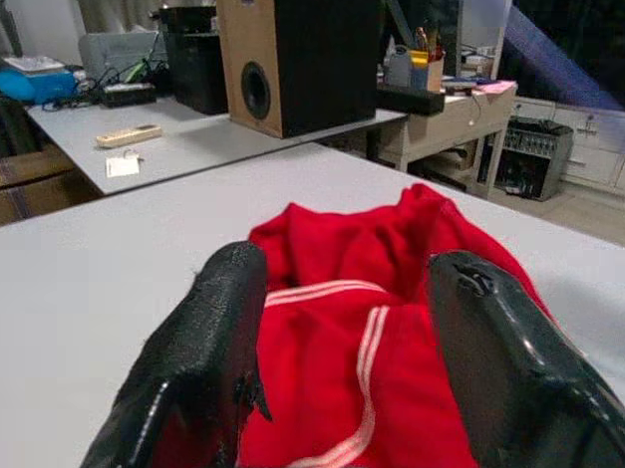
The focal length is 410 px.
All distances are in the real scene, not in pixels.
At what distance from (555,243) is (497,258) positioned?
23.4 centimetres

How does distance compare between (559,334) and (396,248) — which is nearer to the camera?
(559,334)

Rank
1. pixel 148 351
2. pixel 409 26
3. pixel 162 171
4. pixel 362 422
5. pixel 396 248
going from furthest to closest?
pixel 409 26, pixel 162 171, pixel 396 248, pixel 362 422, pixel 148 351

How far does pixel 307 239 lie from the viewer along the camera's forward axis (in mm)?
362

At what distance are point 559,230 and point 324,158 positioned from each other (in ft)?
1.257

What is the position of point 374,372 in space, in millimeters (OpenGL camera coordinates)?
(35, -79, -227)

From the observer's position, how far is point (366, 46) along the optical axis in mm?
844

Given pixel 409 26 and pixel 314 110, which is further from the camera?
pixel 409 26

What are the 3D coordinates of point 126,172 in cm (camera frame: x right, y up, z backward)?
(-30.5, 10.0, -65.7)

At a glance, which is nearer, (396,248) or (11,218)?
(396,248)

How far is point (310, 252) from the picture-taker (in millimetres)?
357

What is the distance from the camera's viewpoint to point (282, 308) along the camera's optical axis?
0.317 meters

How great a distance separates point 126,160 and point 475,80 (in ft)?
3.534

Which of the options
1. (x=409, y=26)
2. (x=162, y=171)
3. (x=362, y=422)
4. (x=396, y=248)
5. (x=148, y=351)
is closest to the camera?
(x=148, y=351)

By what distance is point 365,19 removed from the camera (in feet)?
2.680

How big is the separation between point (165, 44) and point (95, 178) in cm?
60.4

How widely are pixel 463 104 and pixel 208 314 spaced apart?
117.1cm

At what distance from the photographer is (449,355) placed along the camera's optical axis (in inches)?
3.41

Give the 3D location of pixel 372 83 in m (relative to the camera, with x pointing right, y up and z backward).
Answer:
(0.132, 0.335, -0.895)

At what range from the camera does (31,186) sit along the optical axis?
1039 mm

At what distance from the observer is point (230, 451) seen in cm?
6.8

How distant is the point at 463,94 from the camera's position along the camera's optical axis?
1111mm

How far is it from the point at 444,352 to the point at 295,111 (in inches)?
29.77
